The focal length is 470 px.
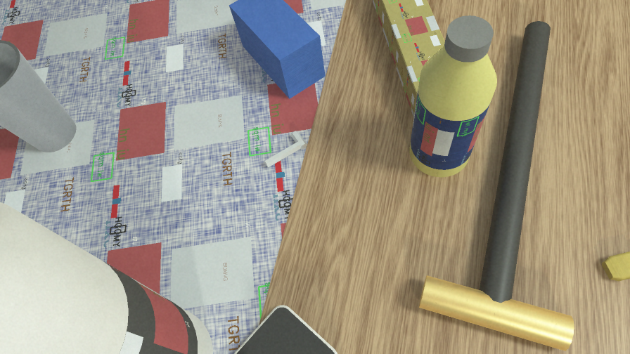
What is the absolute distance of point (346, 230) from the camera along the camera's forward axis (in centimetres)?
42.6

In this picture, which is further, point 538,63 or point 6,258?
point 538,63

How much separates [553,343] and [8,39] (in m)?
0.69

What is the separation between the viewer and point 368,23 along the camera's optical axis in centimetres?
53.9

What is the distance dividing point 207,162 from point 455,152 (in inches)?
9.55

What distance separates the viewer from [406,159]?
0.45 meters

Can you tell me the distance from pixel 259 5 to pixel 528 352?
0.41m

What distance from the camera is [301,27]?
465mm

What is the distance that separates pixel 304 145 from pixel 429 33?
17.0 cm

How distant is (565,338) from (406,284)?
0.12 m

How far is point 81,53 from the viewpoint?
0.57m

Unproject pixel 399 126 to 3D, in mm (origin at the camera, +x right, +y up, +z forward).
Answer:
(85, 51, 471)

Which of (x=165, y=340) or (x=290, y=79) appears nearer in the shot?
(x=165, y=340)

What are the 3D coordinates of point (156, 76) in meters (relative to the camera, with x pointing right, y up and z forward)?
(-0.182, 0.116, 0.537)

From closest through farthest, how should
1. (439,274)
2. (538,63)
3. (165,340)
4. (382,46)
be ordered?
(165,340) < (439,274) < (538,63) < (382,46)

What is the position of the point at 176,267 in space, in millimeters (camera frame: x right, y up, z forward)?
(-127, -83, 427)

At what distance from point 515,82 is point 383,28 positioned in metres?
0.15

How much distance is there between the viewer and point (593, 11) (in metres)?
0.51

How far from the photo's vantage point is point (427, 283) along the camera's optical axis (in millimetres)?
370

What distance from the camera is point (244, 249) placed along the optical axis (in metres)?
0.43

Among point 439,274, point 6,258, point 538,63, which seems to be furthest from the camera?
point 538,63

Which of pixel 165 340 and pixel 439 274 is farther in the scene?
pixel 439 274

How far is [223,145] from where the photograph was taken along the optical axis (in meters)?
0.48
